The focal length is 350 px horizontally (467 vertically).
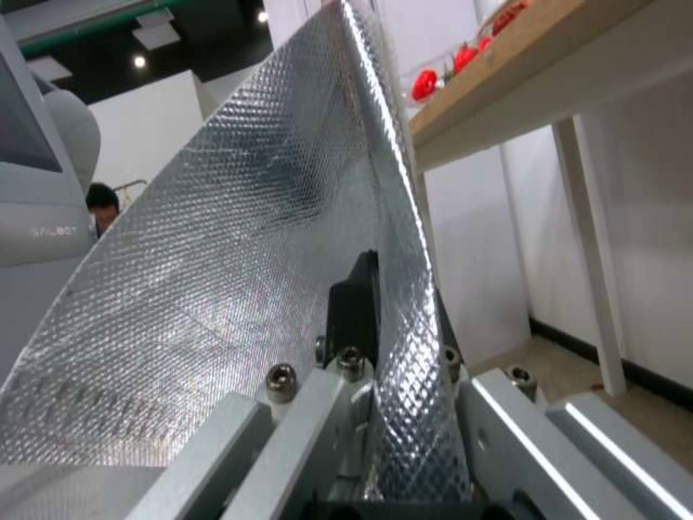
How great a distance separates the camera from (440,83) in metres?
0.48

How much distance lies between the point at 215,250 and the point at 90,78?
230.14 inches

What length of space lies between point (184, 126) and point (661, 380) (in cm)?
333.9

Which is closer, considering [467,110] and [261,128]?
[261,128]

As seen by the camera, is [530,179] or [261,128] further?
[530,179]

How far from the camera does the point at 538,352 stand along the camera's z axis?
4.570ft

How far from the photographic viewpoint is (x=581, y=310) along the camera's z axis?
1224 mm

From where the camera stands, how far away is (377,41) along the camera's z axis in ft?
0.44

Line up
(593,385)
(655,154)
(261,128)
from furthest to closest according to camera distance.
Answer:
(593,385)
(655,154)
(261,128)

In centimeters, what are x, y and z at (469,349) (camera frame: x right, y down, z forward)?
(51.8, 27.8, 147.3)

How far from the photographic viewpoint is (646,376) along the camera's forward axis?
1.01 metres

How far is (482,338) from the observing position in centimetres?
148.0

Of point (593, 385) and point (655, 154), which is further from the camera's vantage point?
point (593, 385)

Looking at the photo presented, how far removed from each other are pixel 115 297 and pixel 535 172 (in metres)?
1.40

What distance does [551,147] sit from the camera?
46.39 inches

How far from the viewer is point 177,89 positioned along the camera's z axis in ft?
10.01

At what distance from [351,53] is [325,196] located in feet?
0.16

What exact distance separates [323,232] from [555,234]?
4.380ft

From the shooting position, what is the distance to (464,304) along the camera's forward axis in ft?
4.78

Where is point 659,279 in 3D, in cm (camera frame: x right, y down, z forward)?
(82.7, 3.3, 91.3)

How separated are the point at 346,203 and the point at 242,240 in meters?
0.05

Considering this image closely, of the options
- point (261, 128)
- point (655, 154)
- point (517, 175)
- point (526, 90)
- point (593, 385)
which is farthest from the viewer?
point (517, 175)

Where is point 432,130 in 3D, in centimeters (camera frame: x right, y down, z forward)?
(13.6, -15.6, 55.1)
